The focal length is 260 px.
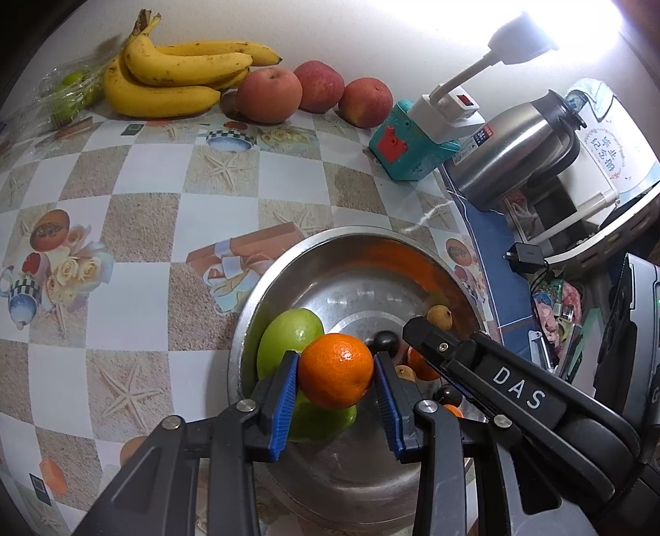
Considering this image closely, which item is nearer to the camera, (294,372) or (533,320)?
(294,372)

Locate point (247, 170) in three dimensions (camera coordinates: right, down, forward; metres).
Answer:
(-0.073, -0.088, 0.209)

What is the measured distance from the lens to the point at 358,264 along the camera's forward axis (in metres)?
0.20

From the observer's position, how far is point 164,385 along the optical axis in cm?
12.0

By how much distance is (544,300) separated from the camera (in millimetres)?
367

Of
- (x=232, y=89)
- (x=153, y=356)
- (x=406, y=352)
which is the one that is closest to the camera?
(x=153, y=356)

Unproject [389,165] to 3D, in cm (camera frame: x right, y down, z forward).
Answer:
(7.2, -12.8, 29.0)

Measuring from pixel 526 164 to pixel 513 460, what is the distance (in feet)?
1.40

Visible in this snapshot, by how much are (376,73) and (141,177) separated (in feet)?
1.21

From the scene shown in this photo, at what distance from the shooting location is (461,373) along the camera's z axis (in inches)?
2.94

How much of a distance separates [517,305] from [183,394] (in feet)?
1.47

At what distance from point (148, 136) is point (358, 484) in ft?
1.16

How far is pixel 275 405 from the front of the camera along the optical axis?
0.247 ft

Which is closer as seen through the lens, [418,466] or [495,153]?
[418,466]

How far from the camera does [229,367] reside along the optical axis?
0.12 meters

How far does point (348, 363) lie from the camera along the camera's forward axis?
0.10m

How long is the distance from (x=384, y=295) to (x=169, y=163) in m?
0.22

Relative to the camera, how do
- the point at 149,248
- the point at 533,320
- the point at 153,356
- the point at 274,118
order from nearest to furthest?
the point at 153,356 → the point at 149,248 → the point at 274,118 → the point at 533,320

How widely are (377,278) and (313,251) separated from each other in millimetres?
73

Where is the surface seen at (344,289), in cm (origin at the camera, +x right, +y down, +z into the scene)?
(1.1, 1.7, 20.0)

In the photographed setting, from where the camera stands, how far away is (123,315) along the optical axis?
4.89 inches

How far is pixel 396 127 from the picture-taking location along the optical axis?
258 millimetres

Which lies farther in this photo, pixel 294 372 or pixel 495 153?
pixel 495 153
